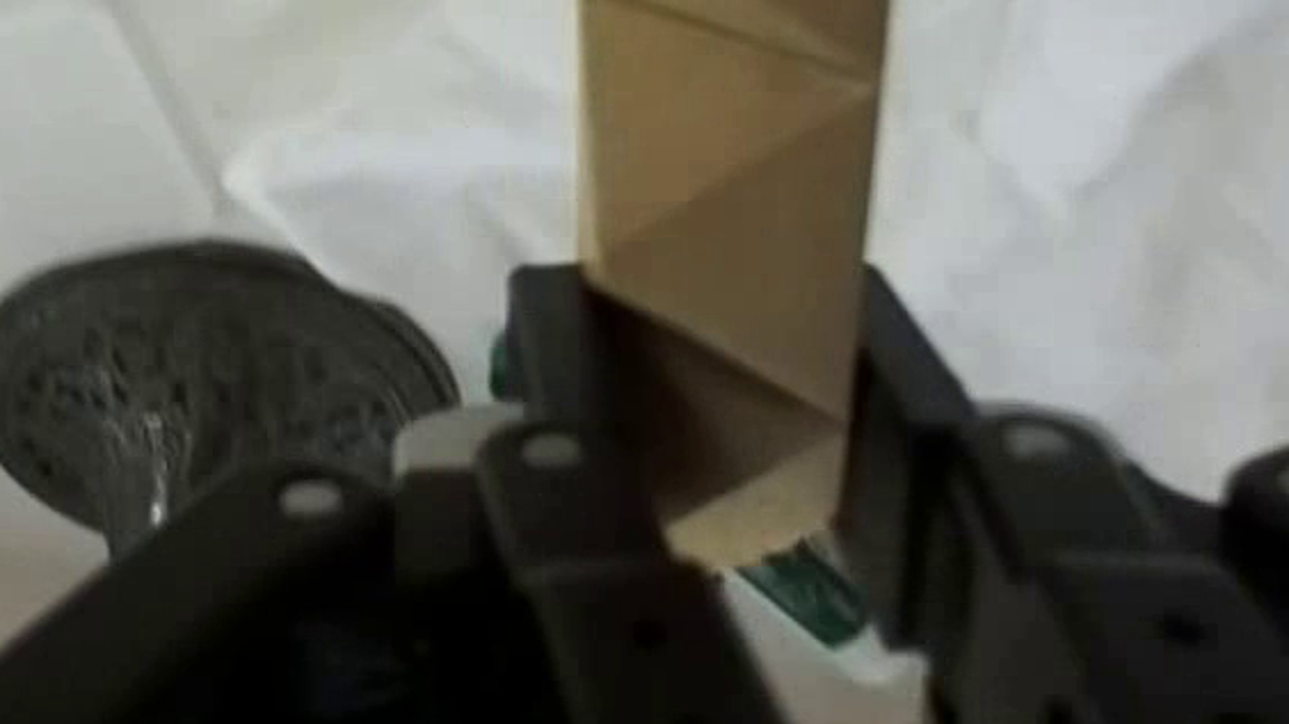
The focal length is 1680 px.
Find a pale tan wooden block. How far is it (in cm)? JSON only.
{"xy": [737, 103], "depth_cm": 14.7}
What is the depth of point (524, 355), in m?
0.146
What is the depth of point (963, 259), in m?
0.260
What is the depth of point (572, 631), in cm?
9.7
